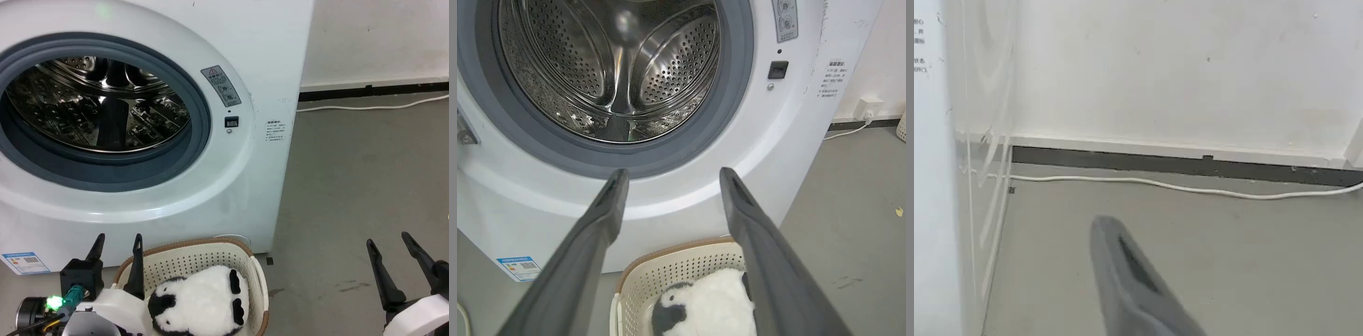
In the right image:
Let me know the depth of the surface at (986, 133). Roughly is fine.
51 centimeters.
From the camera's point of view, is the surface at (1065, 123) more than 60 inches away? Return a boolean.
False
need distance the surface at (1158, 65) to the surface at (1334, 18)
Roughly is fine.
29 centimeters.
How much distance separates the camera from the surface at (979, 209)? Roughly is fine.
50 centimeters.
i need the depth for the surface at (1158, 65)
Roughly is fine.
91 centimeters.
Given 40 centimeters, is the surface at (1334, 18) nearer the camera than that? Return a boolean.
False
